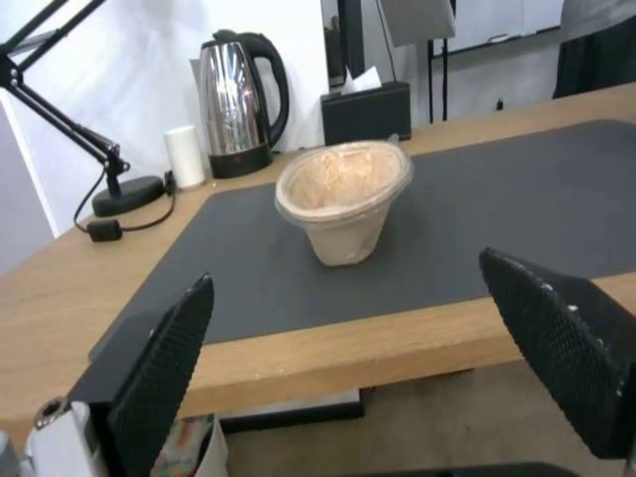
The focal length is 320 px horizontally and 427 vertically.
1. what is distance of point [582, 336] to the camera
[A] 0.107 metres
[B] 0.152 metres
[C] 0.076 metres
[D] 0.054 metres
C
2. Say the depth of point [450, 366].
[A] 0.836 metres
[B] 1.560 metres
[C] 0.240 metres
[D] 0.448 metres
C
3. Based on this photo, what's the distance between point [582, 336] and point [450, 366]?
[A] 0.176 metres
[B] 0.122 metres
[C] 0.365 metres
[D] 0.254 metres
A
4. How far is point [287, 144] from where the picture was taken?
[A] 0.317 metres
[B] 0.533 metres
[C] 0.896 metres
C
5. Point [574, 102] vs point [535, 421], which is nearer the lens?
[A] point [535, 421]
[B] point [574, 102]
B
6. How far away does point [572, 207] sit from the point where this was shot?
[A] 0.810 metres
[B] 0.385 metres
B
